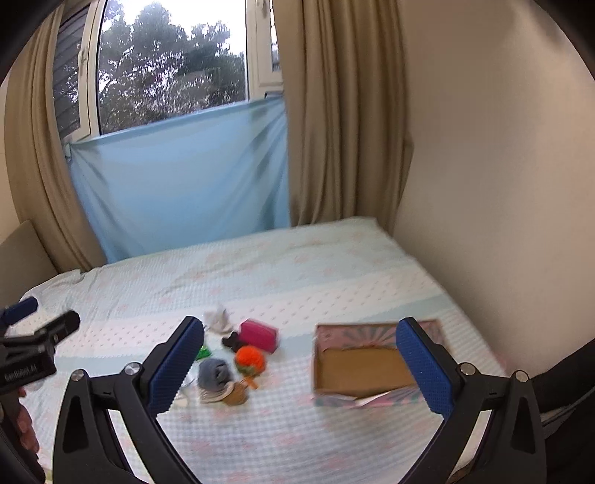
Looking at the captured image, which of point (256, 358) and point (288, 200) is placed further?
point (288, 200)

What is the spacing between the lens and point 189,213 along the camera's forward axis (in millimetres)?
1082

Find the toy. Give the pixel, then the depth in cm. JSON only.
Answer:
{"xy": [250, 357], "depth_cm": 49.0}

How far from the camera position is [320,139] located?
2.704 feet

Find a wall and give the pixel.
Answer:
[502,185]

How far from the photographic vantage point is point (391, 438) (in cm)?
32.2

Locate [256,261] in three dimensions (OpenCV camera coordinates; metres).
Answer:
(-0.154, 0.030, 0.849)

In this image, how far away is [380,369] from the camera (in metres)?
0.473

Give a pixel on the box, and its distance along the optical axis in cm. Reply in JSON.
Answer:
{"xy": [364, 367], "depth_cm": 48.4}

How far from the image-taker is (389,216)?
1.138 metres

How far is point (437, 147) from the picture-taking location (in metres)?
0.716

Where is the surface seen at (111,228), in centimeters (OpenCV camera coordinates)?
(-104.5, -14.0, 95.7)

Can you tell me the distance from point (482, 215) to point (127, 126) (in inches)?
62.72

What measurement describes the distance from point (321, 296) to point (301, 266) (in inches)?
6.41

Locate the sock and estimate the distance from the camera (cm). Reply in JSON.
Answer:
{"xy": [212, 373], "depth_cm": 42.6}

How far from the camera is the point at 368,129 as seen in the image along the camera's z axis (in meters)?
0.871

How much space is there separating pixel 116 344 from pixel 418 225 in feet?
4.269

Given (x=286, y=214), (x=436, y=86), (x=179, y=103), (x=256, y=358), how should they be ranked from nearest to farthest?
(x=256, y=358)
(x=436, y=86)
(x=179, y=103)
(x=286, y=214)

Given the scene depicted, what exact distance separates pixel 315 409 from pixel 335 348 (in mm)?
170

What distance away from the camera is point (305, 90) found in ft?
2.268

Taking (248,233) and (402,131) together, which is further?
(248,233)
